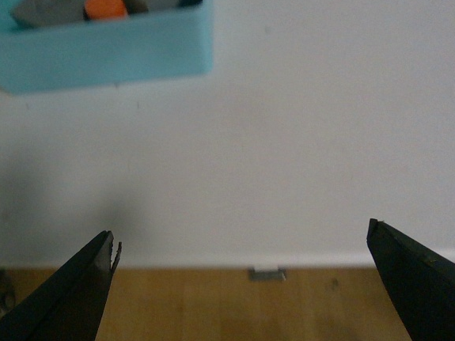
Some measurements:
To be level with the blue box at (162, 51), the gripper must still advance 12.0 inches.
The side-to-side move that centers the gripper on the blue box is 2.2 inches left.
